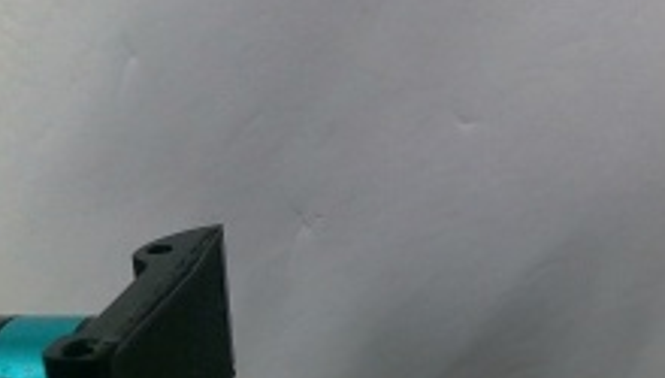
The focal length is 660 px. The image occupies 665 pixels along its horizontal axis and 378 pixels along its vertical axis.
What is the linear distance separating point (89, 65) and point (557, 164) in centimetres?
9.2

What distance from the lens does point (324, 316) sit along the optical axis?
0.433 feet

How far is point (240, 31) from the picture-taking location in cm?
12.7

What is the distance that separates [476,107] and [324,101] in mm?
28

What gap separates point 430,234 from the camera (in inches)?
4.95

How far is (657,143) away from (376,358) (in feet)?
0.223

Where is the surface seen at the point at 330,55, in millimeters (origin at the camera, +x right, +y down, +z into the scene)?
(0, -24, 124)

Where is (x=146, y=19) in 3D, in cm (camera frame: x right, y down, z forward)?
(-3.5, -3.2, 13.0)

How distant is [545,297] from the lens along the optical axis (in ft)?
0.404

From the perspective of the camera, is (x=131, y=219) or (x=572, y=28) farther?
(x=131, y=219)

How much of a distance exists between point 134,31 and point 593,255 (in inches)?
3.83

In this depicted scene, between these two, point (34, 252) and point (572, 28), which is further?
point (34, 252)

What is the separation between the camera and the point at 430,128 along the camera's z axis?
12.3 centimetres

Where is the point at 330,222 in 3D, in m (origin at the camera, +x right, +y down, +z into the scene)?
(0.000, 0.007, 0.129)

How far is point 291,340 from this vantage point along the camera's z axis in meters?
0.134

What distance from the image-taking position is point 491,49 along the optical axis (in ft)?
0.390

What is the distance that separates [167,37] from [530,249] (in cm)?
8.0

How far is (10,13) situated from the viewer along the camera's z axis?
13.5 cm

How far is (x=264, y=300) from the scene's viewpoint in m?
0.134

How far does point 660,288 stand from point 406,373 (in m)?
0.052

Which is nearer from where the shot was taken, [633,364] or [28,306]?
[633,364]
